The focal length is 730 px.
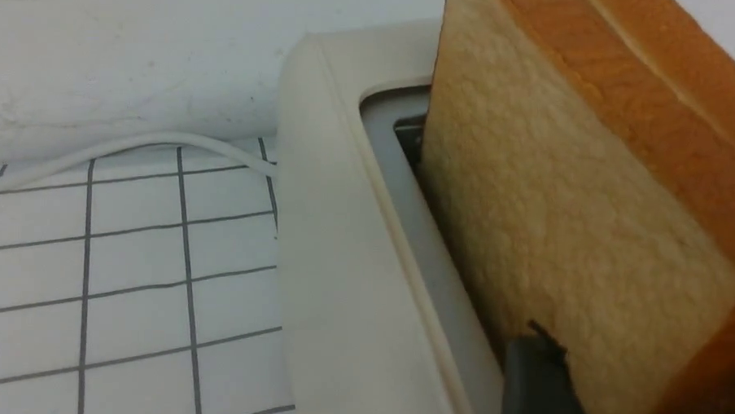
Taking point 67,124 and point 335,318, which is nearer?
point 335,318

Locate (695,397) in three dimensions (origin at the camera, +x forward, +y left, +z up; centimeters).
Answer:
(12.4, -5.5, -3.2)

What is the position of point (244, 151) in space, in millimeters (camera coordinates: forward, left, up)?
(442, 74, 33)

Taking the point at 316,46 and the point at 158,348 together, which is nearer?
the point at 316,46

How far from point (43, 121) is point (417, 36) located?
26.5 centimetres

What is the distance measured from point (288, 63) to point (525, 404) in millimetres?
184

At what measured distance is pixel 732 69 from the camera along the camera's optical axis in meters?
0.154

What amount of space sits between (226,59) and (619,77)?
1.039ft

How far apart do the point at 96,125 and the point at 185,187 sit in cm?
6.6

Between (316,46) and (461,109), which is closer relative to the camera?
(461,109)

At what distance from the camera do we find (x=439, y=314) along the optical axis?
0.170 m

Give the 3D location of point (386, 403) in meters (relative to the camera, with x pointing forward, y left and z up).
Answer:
(0.177, -0.005, -0.047)

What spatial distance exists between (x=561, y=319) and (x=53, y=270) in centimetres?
30.1

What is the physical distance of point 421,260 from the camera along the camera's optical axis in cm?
18.1

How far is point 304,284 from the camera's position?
0.853 ft

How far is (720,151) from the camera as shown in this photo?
122 mm

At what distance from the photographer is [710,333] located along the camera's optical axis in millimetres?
112

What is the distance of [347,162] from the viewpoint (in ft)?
0.676

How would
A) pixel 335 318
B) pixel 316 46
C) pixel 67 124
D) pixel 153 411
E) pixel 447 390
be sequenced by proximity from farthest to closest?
1. pixel 67 124
2. pixel 153 411
3. pixel 316 46
4. pixel 335 318
5. pixel 447 390

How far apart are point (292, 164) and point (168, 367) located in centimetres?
14.6

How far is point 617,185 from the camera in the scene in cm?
13.0

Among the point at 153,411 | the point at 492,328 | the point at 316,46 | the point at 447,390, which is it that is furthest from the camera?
the point at 153,411

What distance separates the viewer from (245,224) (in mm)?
410
